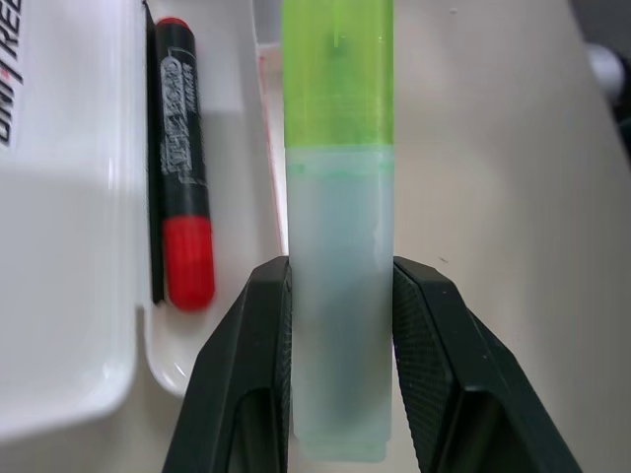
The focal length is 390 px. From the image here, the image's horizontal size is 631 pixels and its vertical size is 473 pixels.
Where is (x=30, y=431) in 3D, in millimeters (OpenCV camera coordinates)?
(-66, 45, 90)

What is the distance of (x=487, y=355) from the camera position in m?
0.063

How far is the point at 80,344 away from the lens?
108 millimetres

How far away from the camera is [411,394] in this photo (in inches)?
3.15

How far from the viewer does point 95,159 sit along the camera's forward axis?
0.133m

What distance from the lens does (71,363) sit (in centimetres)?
10.4

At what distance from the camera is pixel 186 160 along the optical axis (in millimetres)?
145

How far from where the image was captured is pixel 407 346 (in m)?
0.083

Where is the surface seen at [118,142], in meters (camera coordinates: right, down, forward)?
(-0.072, -0.035, 0.143)

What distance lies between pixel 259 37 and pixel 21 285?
0.140 meters

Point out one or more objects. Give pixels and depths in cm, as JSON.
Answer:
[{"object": "red marker", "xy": [182, 228], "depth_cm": 13.8}]

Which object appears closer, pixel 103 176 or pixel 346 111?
pixel 346 111

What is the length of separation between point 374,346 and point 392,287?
15 mm

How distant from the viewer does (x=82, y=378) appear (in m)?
0.105

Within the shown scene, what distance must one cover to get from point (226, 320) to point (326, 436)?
1.86 inches

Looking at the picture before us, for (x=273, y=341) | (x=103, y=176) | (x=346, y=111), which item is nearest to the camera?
(x=273, y=341)

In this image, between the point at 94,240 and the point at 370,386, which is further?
the point at 94,240

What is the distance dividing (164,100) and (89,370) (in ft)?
0.333
